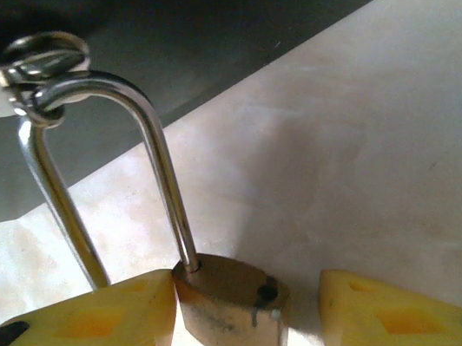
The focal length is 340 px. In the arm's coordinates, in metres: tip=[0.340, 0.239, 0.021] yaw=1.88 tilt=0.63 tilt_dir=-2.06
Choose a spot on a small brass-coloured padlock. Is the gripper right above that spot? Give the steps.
Small brass-coloured padlock: at (230, 311)
Spot straight below the gripper: (248, 286)
Gap right in the image ≈ 0.000 m
Gap up in the image ≈ -0.002 m
Image right, in the arm's axes = (cos(yaw), sin(yaw)) = (cos(1.88), sin(1.88)) = (-0.304, 0.953)
Image up, in the arm's axes = (-sin(yaw), cos(yaw)) = (-0.953, -0.304)
Move = gap right · image right + gap up · image up = 0.000 · (-0.304, 0.953) + (-0.002) · (-0.953, -0.304) = (0.002, 0.001) m
Goal = tip + move = (0.340, 0.239) + (0.002, 0.001) = (0.342, 0.240) m
Distance to move = √(0.002² + 0.001²) = 0.002 m
Lined up (within 0.02 m)? 0.002 < 0.02, so yes
